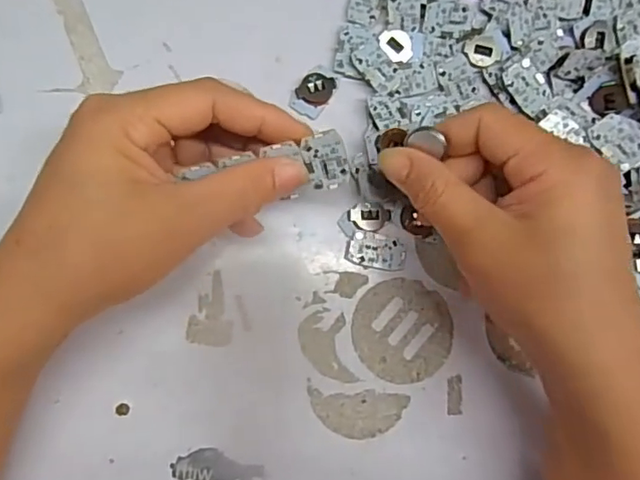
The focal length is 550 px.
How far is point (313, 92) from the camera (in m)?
0.30
